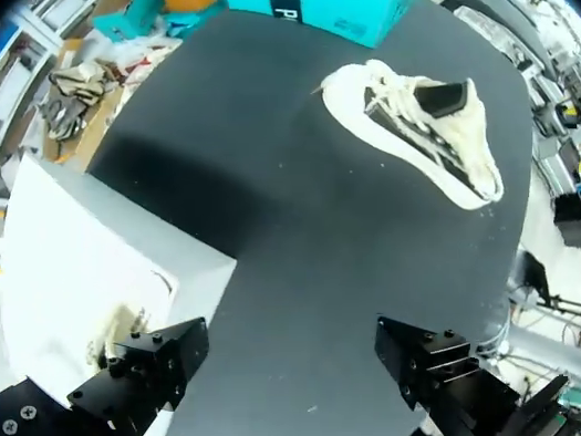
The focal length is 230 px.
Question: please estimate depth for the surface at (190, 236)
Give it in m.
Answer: 0.254 meters

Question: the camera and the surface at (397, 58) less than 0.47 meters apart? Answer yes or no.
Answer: Yes

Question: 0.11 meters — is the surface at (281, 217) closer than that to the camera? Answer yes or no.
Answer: No

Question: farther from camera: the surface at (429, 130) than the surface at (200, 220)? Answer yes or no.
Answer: No

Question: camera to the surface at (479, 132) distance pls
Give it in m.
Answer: 0.201 meters

